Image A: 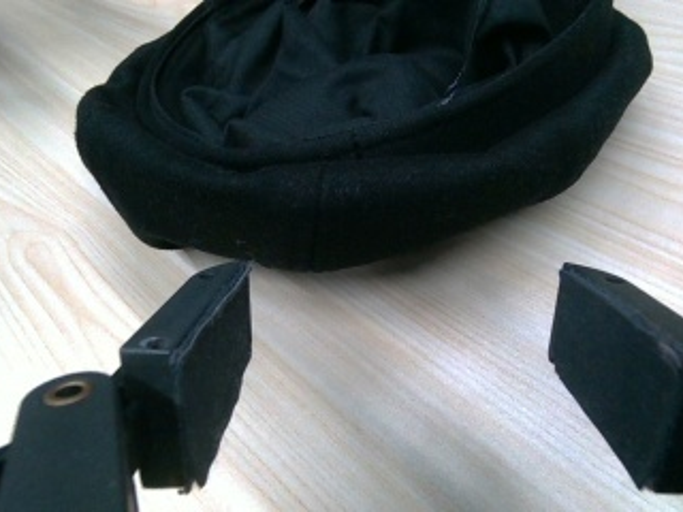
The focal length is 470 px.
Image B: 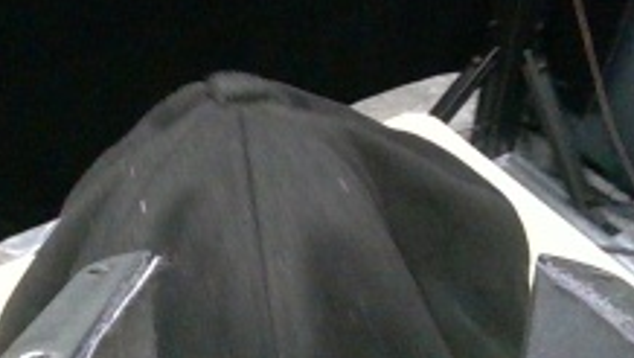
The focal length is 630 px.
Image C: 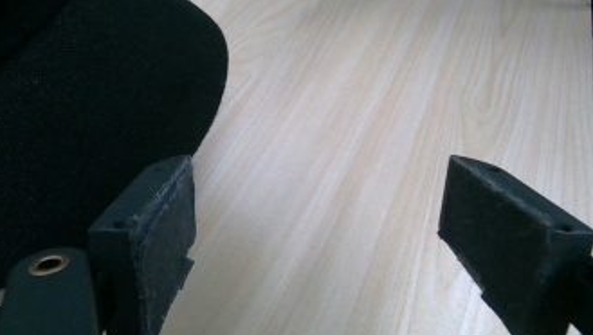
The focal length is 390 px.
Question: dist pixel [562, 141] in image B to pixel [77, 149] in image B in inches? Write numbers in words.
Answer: Forty inches

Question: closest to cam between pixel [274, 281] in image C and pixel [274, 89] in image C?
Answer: Pixel [274, 281] in image C

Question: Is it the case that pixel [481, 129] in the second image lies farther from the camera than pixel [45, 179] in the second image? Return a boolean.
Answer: True

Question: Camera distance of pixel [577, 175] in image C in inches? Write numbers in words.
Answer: Nine inches

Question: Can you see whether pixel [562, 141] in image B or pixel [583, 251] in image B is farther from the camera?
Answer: Pixel [562, 141] in image B

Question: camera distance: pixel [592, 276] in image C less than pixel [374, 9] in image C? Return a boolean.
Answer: True

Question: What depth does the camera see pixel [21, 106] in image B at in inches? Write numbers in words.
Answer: Forty inches

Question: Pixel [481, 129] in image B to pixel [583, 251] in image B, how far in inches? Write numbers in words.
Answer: Forty-one inches

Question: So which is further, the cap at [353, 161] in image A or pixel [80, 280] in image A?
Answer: Pixel [80, 280] in image A

